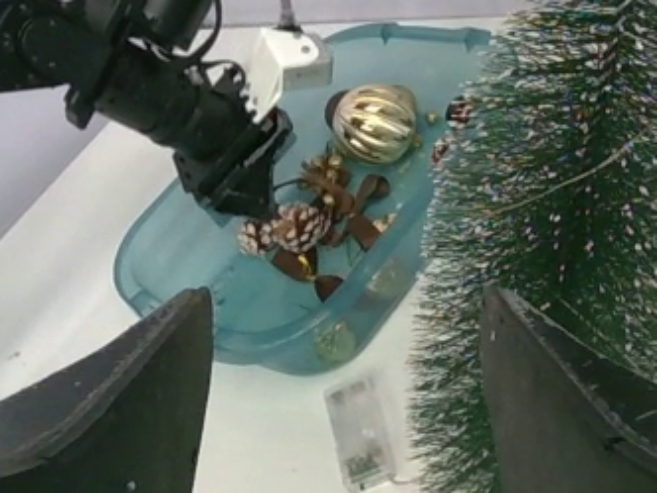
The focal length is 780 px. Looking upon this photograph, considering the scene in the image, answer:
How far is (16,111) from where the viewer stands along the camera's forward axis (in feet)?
3.141

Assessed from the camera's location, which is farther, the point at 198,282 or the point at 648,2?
the point at 198,282

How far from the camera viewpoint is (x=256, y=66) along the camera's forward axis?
1.898 ft

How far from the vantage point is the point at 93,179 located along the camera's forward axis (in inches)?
36.77

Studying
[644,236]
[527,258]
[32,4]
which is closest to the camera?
[644,236]

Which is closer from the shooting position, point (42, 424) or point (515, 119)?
point (42, 424)

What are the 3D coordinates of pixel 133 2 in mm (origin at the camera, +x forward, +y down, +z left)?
(496, -157, 126)

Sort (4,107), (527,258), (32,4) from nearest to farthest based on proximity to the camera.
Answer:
(527,258), (32,4), (4,107)

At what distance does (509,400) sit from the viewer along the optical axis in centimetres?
12.2

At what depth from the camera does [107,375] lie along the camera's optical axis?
0.100 metres

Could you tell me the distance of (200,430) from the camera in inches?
5.51

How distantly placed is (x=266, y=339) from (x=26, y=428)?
44.8 centimetres

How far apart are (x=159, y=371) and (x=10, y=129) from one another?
936mm

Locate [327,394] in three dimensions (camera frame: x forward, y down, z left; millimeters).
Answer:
(577, 109, 0)

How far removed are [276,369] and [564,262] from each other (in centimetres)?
37.9

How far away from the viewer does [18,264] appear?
2.853ft

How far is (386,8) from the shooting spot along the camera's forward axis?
939 mm

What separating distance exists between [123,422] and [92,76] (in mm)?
438

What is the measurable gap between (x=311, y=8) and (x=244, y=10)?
124mm

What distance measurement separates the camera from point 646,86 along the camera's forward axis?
211 millimetres

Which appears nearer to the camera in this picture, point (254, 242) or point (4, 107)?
point (254, 242)

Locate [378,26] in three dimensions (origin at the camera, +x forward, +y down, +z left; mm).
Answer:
(749, -215, -50)

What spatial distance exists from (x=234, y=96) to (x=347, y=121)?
146 mm
